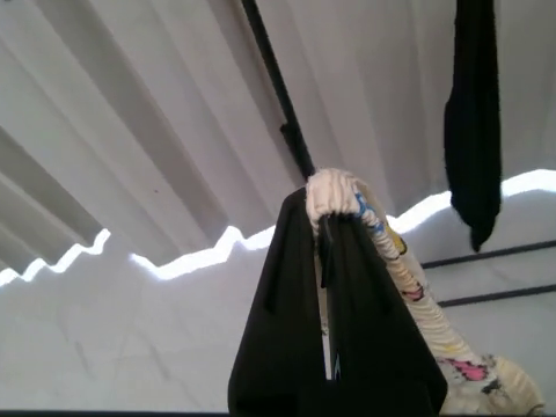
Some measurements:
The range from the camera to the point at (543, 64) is 1083 millimeters.
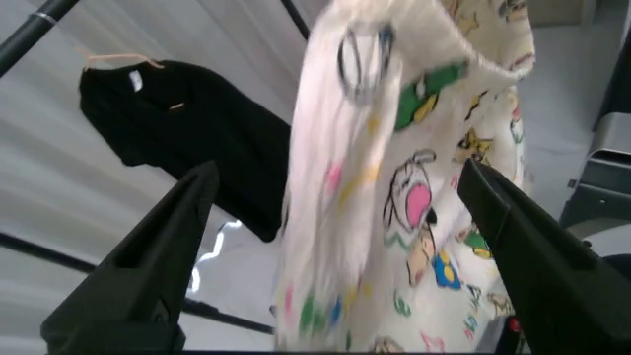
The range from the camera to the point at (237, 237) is 1609 millimeters.
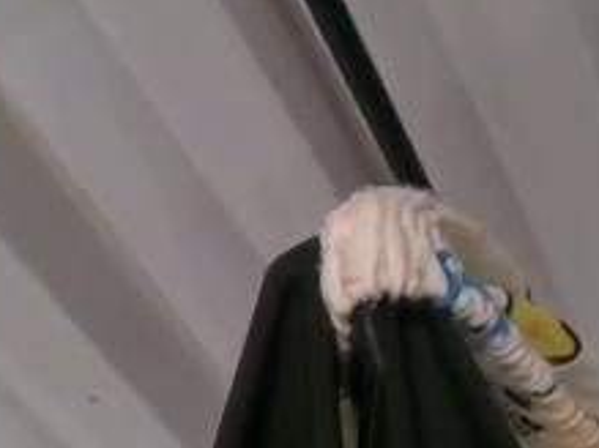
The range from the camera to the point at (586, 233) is 1142 millimeters.
